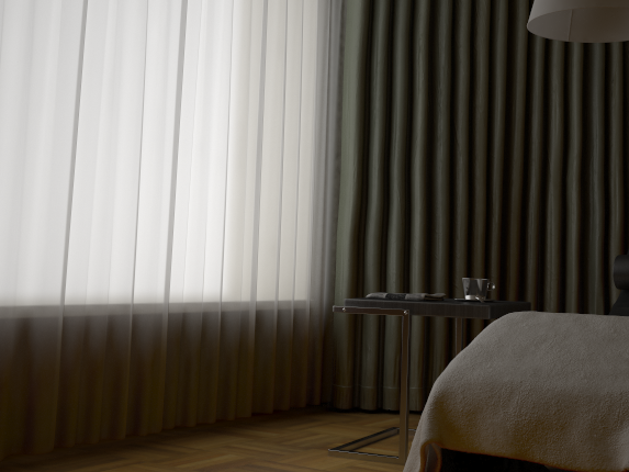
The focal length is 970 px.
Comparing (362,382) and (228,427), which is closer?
(228,427)

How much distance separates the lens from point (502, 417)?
92.5 inches

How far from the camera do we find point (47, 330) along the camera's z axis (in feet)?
10.0

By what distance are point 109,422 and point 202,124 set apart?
3.60 ft

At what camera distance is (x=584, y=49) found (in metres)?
4.49

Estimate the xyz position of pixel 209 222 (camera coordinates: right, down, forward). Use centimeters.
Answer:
(-39, -5, 367)

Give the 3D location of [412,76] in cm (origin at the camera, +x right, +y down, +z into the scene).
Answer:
(44, -72, 431)

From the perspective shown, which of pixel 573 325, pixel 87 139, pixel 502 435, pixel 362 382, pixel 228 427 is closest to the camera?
pixel 502 435

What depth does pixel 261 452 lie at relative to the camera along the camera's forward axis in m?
3.32

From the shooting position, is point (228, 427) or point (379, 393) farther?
point (379, 393)

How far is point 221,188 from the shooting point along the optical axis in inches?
145

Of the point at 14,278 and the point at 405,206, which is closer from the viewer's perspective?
the point at 14,278

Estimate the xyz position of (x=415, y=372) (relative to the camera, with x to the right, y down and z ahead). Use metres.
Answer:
(0.44, 0.59, 4.20)

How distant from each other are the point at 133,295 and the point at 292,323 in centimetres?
89

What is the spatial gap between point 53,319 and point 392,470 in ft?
3.75

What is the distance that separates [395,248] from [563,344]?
1.76 metres

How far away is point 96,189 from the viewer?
3239 millimetres

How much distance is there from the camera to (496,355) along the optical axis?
8.30ft

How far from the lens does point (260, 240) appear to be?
155 inches

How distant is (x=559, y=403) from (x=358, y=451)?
120 cm

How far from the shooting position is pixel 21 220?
9.74 ft

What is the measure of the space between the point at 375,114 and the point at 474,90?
488mm

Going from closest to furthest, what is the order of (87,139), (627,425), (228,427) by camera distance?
(627,425) → (87,139) → (228,427)
